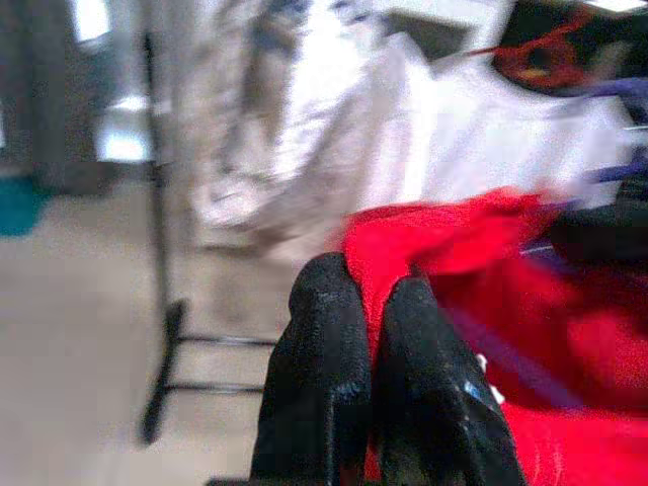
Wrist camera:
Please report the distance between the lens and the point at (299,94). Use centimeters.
The depth is 49.9 cm.
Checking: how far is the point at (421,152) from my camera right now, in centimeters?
Approximately 52.5 cm.
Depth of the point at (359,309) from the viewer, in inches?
Around 2.7 in.
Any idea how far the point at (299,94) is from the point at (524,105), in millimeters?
The distance is about 380 mm.
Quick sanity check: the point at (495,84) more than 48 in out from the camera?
No
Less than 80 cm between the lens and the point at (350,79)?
Yes
